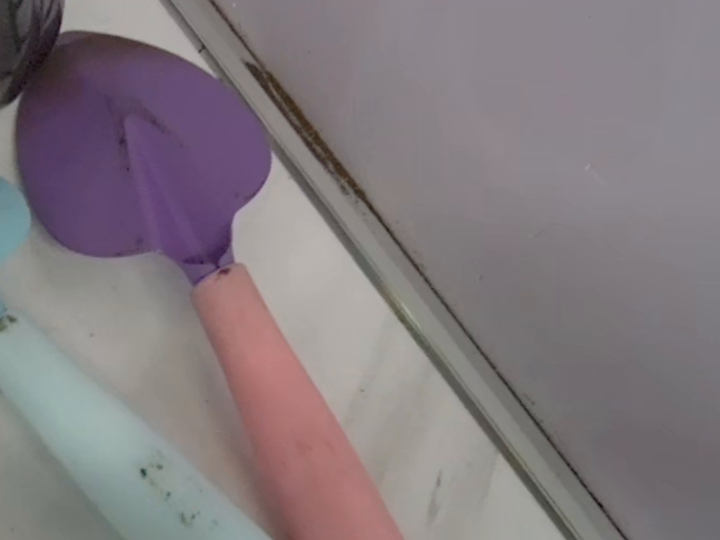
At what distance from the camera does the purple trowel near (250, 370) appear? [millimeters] Approx. 191 mm.
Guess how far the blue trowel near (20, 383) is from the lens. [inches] Approx. 6.3 in.
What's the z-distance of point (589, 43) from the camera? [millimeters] Approx. 281 mm.
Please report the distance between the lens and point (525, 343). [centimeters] Approx. 32.5 cm.
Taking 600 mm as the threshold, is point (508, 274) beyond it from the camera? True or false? False.
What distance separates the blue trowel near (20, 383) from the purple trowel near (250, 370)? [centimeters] Approx. 5.9 cm.
